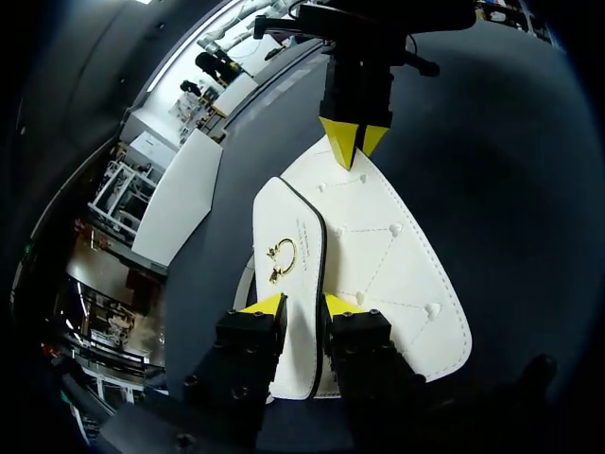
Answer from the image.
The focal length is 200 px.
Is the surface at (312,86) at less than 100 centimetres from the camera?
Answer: yes
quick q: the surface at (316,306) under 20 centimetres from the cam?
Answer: yes
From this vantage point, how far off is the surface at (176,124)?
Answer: about 425.1 centimetres
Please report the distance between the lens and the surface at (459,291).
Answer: about 10.2 centimetres
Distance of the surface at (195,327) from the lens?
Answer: about 29.3 centimetres
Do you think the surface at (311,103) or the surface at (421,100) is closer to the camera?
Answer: the surface at (421,100)
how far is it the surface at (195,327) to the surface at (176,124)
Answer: about 598.2 centimetres
